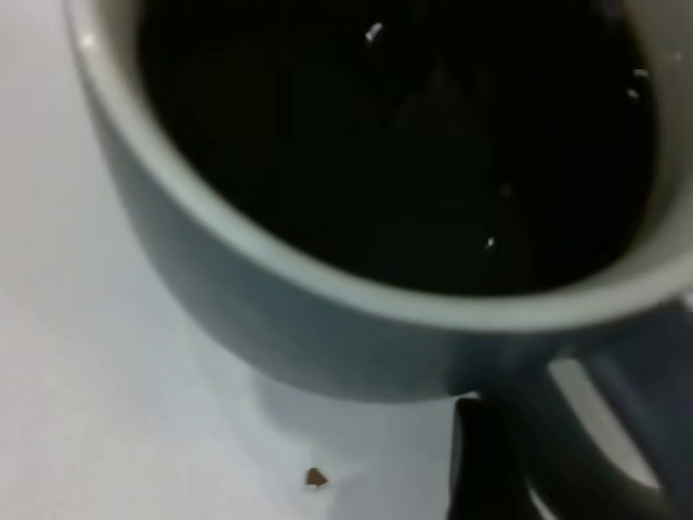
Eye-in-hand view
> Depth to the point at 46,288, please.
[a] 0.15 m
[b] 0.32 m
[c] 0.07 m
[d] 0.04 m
a
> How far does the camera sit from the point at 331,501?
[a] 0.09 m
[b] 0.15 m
b
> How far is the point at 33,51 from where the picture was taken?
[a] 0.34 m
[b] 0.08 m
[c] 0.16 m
c
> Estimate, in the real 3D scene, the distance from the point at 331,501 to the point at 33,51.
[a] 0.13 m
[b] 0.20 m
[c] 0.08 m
a
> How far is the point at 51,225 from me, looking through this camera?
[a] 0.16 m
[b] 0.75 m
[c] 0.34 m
a
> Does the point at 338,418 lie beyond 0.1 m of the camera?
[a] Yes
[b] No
a
